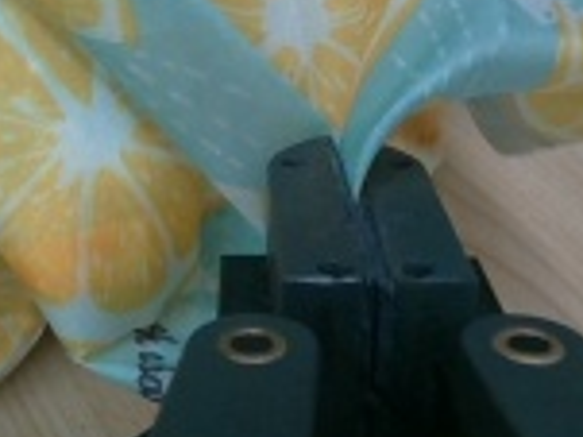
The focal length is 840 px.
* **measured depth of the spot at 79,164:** 109 millimetres
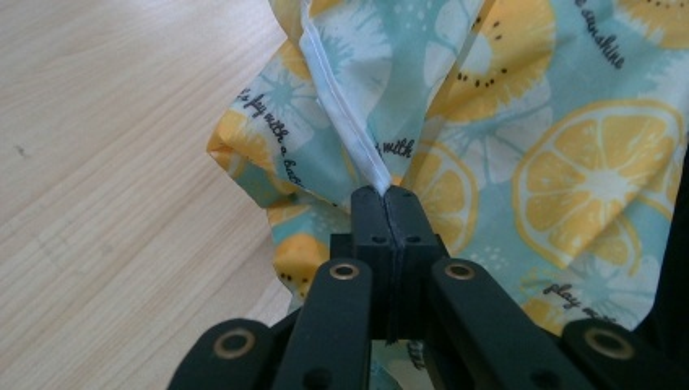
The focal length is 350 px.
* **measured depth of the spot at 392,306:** 83 millimetres
